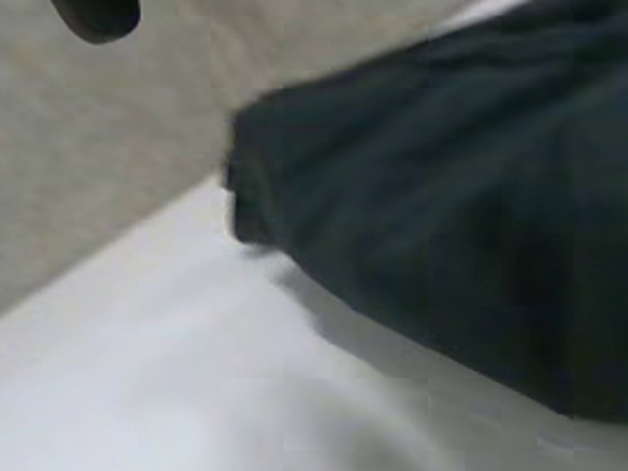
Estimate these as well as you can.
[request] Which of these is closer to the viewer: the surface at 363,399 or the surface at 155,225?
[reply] Should be the surface at 363,399.
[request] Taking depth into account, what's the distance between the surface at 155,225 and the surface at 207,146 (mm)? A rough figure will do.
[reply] I get 72 mm.
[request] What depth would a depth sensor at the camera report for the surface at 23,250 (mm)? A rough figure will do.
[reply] Somewhere near 633 mm.
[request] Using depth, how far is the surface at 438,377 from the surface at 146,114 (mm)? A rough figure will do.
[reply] They're about 385 mm apart.
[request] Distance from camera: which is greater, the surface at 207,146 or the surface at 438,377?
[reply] The surface at 207,146, I'd say.
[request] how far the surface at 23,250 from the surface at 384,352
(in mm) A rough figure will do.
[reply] Roughly 358 mm.
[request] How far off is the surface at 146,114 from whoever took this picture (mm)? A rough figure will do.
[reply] 646 mm.
